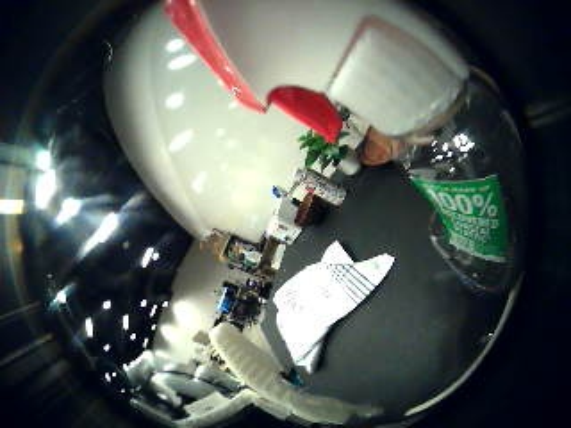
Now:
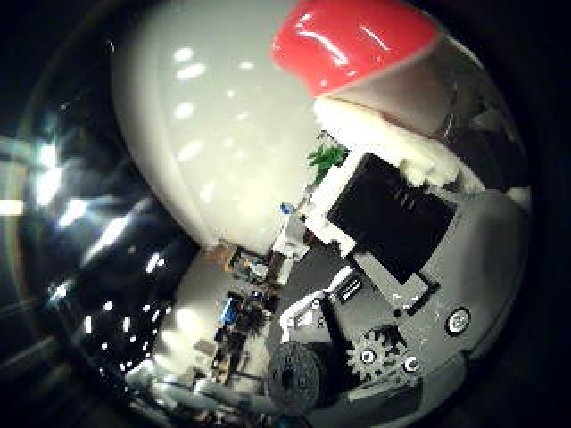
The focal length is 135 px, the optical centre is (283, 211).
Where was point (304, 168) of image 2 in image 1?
[294, 152]
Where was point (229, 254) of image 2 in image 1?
[222, 242]
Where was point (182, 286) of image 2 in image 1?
[178, 279]
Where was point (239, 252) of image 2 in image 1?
[233, 240]
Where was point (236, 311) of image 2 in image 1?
[232, 300]
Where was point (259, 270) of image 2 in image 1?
[253, 256]
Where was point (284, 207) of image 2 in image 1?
[276, 191]
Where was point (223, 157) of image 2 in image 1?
[215, 145]
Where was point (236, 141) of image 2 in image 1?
[227, 128]
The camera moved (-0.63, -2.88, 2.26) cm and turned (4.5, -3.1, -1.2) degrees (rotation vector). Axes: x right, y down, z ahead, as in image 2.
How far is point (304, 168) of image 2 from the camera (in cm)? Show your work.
Match in image 1: (294, 152)
Lens distortion: small
With the camera's turn undone = (294, 152) rotated by (-4.5, 3.1, 1.2) degrees = (302, 164)
Parallax in y = 164 − 168 = -4 px, too small to triangulate
Depth by eye ≈ 73.3 cm
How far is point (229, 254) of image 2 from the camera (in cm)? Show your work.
Match in image 1: (222, 242)
Lens distortion: small
With the camera's turn undone = (222, 242) rotated by (-4.5, 3.1, 1.2) degrees = (229, 251)
Parallax in y = 251 − 254 = -3 px, too small to triangulate
Depth by eye ≈ 235.1 cm
